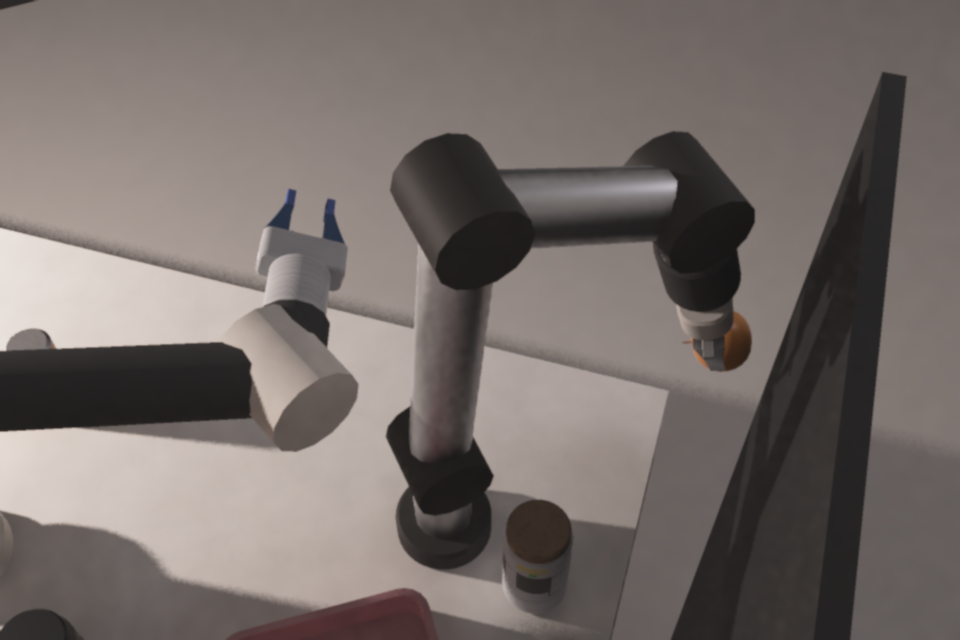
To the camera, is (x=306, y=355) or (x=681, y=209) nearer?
(x=681, y=209)

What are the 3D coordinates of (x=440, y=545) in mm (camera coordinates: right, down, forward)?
(-43, 246, 1170)

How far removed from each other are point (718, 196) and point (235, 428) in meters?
0.702

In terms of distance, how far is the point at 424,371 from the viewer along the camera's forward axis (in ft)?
3.081

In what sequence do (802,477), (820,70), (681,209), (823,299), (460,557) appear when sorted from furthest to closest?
(820,70)
(460,557)
(823,299)
(681,209)
(802,477)

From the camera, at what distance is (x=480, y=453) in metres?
1.069

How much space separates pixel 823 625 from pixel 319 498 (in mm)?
739

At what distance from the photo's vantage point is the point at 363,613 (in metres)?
1.135

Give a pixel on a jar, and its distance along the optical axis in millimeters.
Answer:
[536,556], 1048 millimeters

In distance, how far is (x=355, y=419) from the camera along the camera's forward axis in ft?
4.292

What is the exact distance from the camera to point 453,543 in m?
1.171

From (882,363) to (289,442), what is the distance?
69.77 inches

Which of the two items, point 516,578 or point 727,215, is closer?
point 727,215

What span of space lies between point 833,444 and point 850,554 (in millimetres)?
84

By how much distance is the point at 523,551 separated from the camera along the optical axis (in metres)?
1.051

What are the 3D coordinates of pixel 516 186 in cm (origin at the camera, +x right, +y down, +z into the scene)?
(2.7, -10.1, 80.7)

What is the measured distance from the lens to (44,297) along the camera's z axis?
4.678ft

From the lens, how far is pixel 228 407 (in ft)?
3.335
